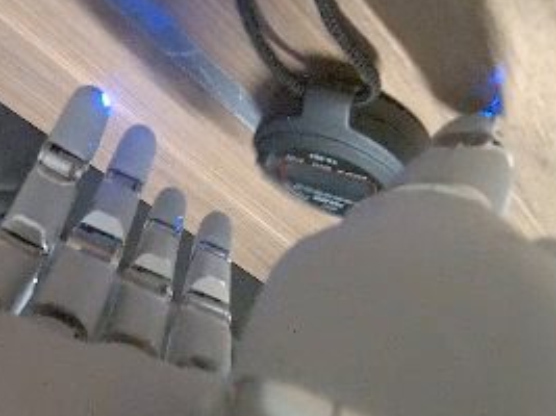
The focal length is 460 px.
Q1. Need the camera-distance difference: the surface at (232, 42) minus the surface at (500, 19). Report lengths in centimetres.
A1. 4

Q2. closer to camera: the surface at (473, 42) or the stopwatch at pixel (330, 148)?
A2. surface at (473, 42)

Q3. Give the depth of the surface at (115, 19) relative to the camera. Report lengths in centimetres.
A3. 16

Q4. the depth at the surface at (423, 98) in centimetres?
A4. 14

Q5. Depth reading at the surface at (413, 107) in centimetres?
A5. 15

